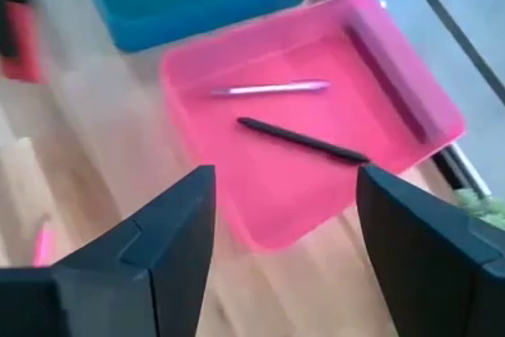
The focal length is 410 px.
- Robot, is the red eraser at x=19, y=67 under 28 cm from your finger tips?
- yep
